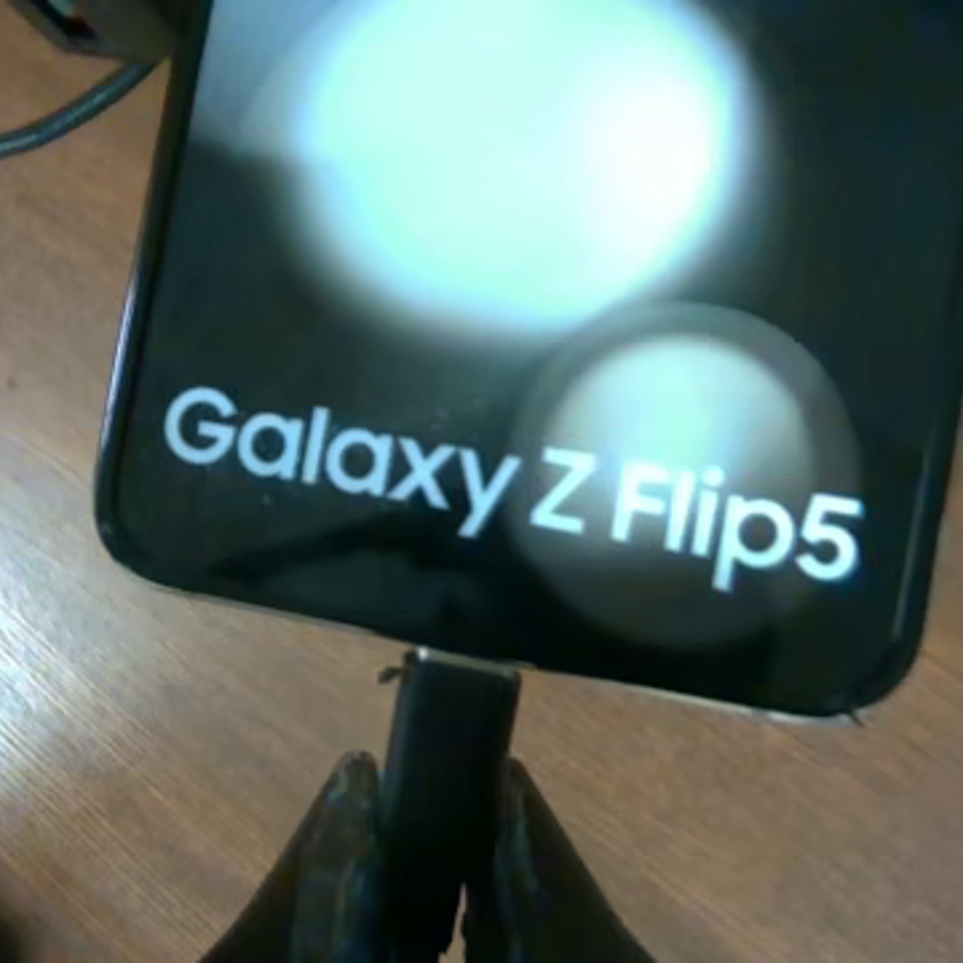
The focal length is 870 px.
[request] need to line up on the phone near x=555, y=306, how much each way
[reply] Right by 9 mm, up by 55 mm.
[request] What distance separates the phone near x=555, y=306 from the camera?
[reply] 70 mm.
